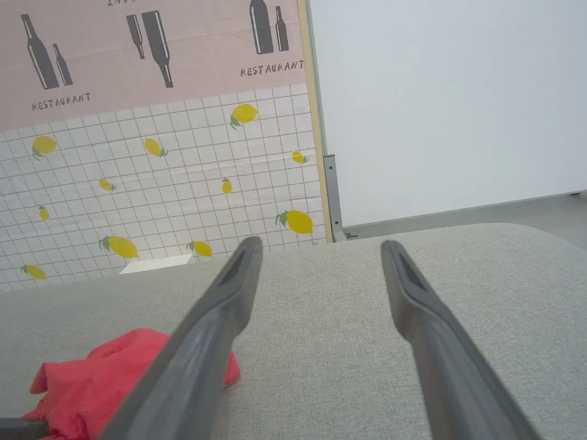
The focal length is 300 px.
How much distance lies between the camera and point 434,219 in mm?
1162

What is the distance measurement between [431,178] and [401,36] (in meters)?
0.496

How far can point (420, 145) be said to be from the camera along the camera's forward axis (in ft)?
3.471

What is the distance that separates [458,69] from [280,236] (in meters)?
0.810

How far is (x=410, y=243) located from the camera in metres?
0.441

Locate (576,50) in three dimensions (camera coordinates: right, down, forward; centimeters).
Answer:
(95.4, -57.4, 92.8)

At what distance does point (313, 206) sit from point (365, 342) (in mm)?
715

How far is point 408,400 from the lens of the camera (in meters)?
0.217

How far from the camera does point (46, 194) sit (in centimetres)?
96.7

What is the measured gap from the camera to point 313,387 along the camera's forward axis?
0.240 meters

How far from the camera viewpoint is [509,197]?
3.701 ft

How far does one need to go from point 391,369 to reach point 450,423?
0.689ft

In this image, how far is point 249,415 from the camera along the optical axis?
23.0 cm

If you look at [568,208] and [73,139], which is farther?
[568,208]

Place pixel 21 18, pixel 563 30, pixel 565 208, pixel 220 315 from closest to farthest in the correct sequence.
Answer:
pixel 220 315 < pixel 21 18 < pixel 563 30 < pixel 565 208

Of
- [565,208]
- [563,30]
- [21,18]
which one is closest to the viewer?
[21,18]

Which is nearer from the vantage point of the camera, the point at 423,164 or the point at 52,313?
the point at 52,313

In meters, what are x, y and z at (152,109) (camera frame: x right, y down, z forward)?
(-0.398, -0.313, 0.872)

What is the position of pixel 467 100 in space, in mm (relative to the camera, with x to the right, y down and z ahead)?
(597, -411, 997)

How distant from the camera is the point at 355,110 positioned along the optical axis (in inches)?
40.00

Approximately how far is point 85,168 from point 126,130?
7.24 inches

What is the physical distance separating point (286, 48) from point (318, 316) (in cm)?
75.3

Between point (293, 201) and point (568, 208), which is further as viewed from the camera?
point (568, 208)
